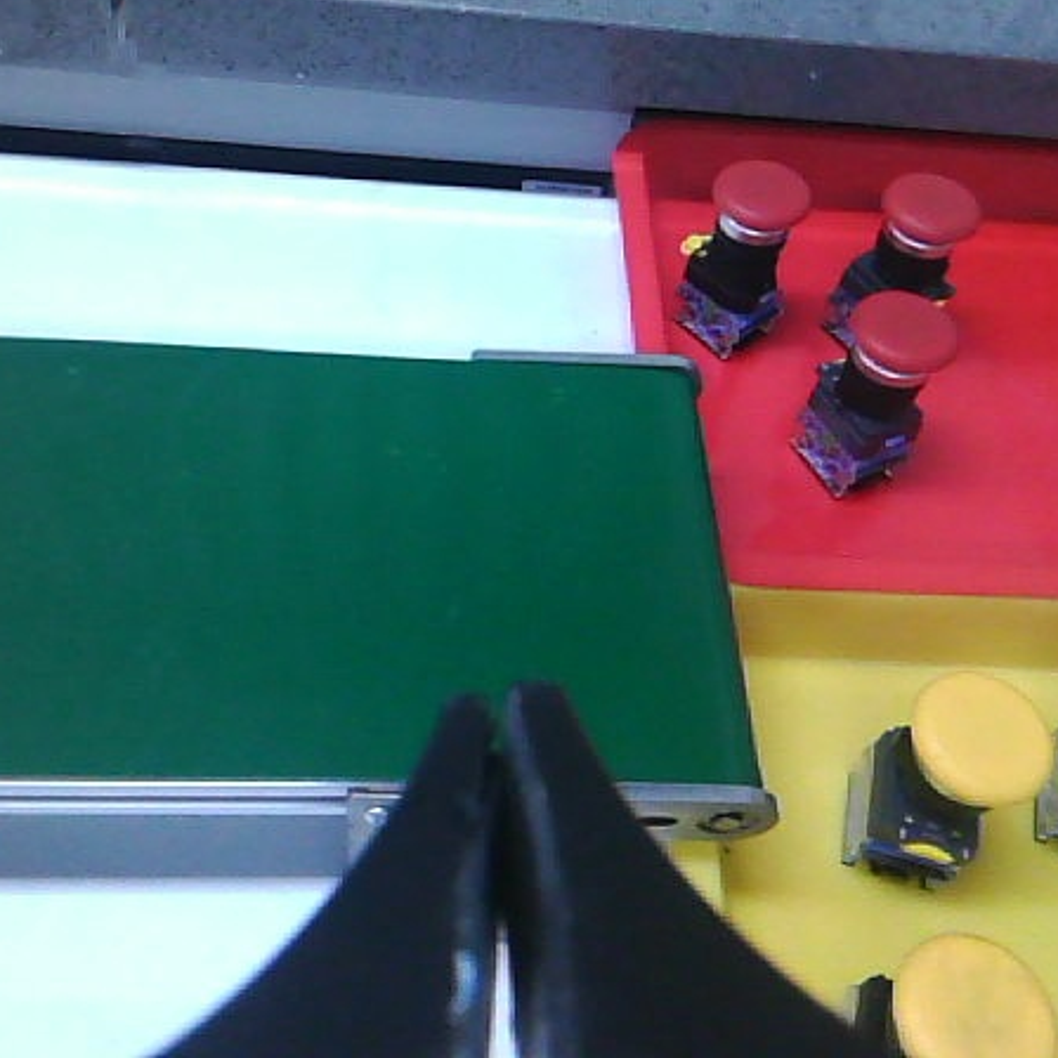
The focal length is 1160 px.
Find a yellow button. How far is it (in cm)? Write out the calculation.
Position in the image: (983, 745)
Edges: (912, 739), (1049, 739)
Size in pixels = 1049 − 912 = 137 px
Physical size ≈ 3.6 cm
Distance = focal length × physical size / size in pixels = 1160 × 3.6 / 137 = 30.5 cm
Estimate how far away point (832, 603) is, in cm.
39.6
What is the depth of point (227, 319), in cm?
48.8
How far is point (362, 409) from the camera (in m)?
0.38
